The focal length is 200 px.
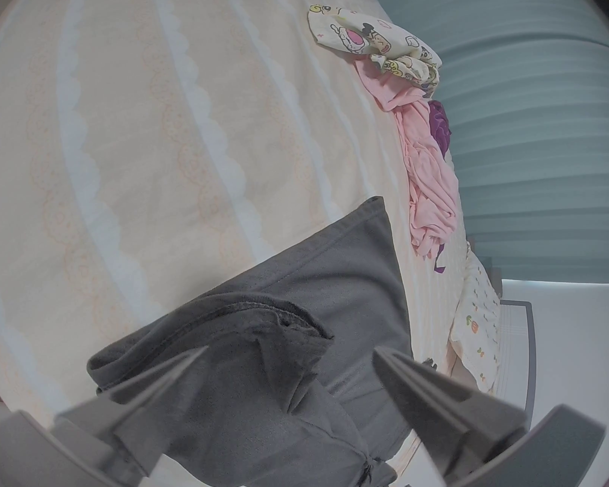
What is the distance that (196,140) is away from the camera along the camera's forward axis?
0.329ft

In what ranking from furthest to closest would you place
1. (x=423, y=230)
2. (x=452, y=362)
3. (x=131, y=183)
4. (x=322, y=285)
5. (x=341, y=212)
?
1. (x=452, y=362)
2. (x=423, y=230)
3. (x=341, y=212)
4. (x=322, y=285)
5. (x=131, y=183)

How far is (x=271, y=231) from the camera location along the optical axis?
13.2 cm

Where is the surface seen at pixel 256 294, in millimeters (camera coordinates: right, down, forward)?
(-27, 29, 106)

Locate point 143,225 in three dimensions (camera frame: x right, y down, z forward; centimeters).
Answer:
(-8.2, -1.1, 8.1)

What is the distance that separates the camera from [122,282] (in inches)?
2.82

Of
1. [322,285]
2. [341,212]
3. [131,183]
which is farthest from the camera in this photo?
[341,212]

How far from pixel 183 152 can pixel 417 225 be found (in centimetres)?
32.4

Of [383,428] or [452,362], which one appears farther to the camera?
[452,362]

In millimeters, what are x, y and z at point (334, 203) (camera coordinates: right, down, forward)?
(27, -36, 174)

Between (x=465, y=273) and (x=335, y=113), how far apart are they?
1.033 meters

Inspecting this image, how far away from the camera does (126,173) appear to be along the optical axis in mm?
75

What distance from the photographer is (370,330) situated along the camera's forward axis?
200 mm

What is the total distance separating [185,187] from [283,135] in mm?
86

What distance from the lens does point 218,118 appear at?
0.109 m

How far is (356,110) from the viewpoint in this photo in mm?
219

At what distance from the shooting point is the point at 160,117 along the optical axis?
0.281ft

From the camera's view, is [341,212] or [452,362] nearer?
[341,212]

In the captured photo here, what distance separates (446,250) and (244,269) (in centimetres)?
61.6

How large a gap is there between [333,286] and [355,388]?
13.3cm

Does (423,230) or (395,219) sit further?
(423,230)

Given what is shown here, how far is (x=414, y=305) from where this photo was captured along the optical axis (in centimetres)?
31.2
